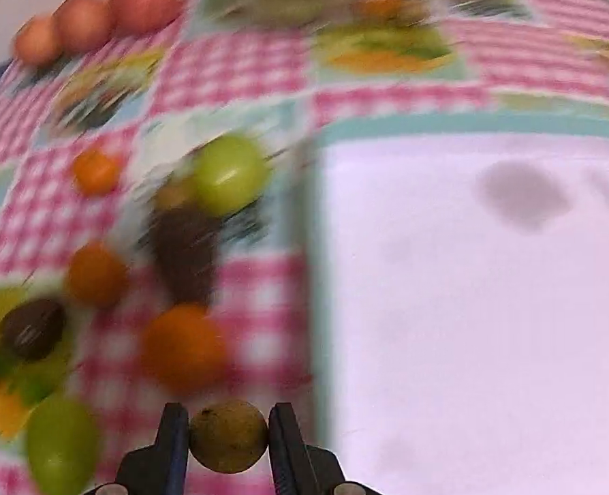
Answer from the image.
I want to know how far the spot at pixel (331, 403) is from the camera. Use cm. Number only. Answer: 14.5
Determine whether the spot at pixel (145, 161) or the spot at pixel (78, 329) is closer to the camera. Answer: spot at pixel (78, 329)
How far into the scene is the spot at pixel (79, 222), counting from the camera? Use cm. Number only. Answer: 24.7
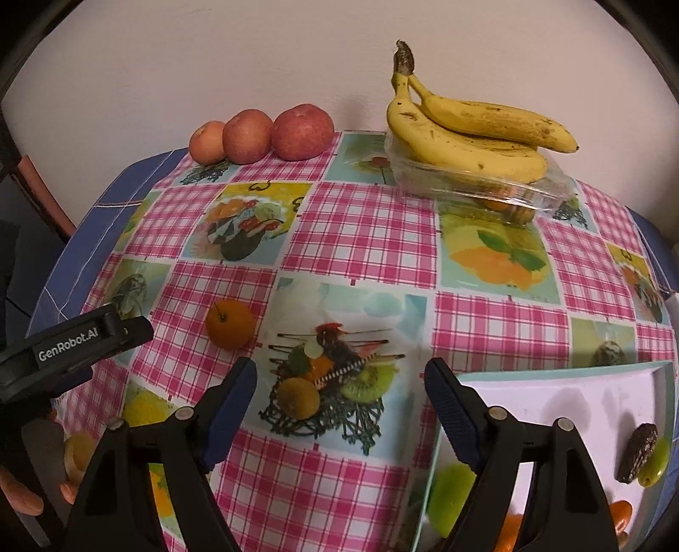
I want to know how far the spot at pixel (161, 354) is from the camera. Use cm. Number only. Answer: 18.2
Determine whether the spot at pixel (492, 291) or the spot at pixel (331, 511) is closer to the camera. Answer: spot at pixel (331, 511)
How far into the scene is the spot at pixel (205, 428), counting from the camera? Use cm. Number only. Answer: 6.5
